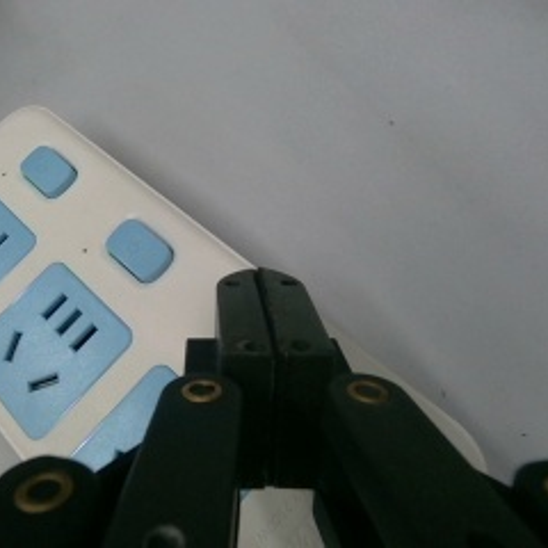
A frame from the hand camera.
I'm about to grab the blue button seen at column 140, row 250. How wide is it?
roughly 11 mm
At what distance from the camera does the power strip appear?
About 132 mm from the camera.
Can you measure the power strip seen at column 53, row 268 to the blue button seen at column 140, row 250?
~25 mm
